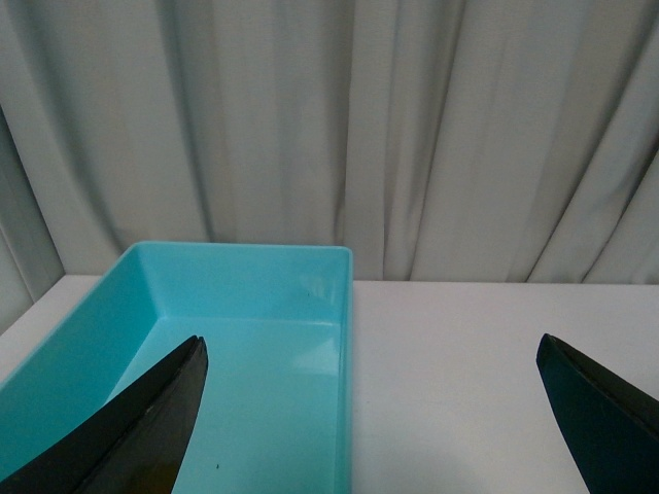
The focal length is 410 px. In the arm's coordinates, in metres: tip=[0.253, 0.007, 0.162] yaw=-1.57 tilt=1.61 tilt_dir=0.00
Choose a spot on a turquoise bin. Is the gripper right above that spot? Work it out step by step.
Turquoise bin: pixel (269, 308)
Where the gripper would land: below the image
Error right in the image ≈ -0.072 m
Error up in the image ≈ 0.315 m
Image right, in the arm's axes = (cos(yaw), sin(yaw)) = (cos(-1.57), sin(-1.57)) = (0.001, -1.000)
Image up, in the arm's axes = (-sin(yaw), cos(yaw)) = (1.000, 0.001)
Move = error right * image right + error up * image up = -0.072 * (0.001, -1.000) + 0.315 * (1.000, 0.001) = (0.315, 0.072) m
New position = tip + move = (0.253, 0.007) + (0.315, 0.072) = (0.568, 0.079) m
Distance to move = sqrt(0.315^2 + 0.072^2) = 0.323 m
Lined up (within 0.02 m)? 0.323 >= 0.02, so no
